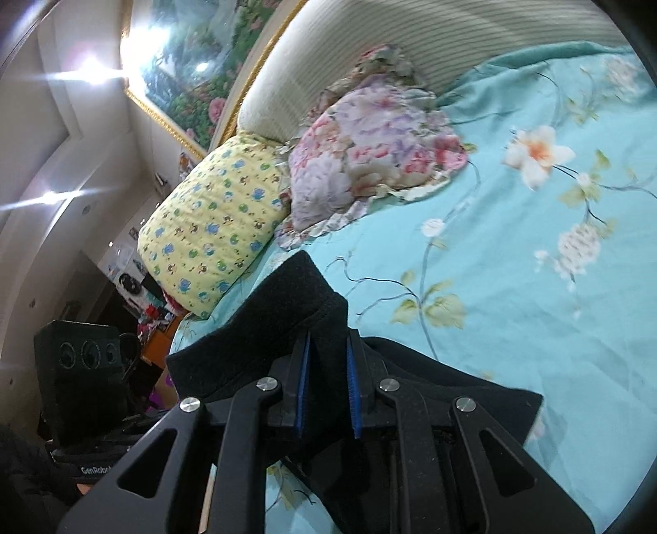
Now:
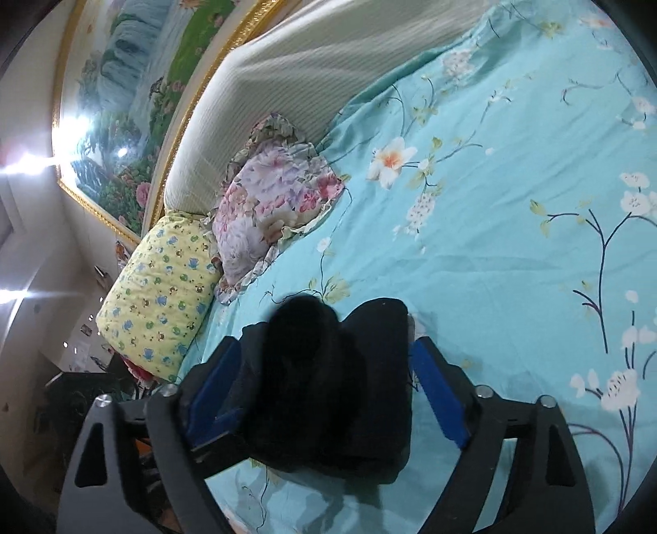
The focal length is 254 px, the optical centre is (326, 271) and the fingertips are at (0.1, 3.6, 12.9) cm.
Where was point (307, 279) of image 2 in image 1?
[401, 267]
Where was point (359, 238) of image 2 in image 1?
[486, 242]
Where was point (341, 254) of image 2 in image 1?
[458, 255]
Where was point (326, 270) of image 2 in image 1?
[432, 268]
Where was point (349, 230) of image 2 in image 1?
[473, 223]
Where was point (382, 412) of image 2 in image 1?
out of view
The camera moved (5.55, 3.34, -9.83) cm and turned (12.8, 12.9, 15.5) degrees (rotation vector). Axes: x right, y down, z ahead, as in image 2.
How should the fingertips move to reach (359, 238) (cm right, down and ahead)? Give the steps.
Match in image 1: (486, 242)
Lens distortion: too large to triangulate
Depth: about 34.3 cm
Right of the camera = (x - centre x) * depth / focal length = (359 - 326) * 34.3 / 254 = 4.5 cm
Down from the camera = (y - centre y) * depth / focal length = (238 - 271) * 34.3 / 254 = -4.5 cm
From the fingertips = (right, down, depth) - fingertips = (4.5, -4.5, 34.3) - (0.1, 3.6, 12.9) = (4.4, -8.1, 21.4) cm
Between the fingers? no
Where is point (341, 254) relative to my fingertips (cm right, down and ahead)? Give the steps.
Match in image 1: (458, 255)
Lens distortion: too large to triangulate
Depth: about 35.3 cm
Right of the camera: about 2.1 cm
Down from the camera: about -2.2 cm
From the fingertips = (right, down, depth) - fingertips = (2.1, -2.2, 35.3) - (0.1, 3.6, 12.9) = (2.0, -5.8, 22.4) cm
Between the fingers? no
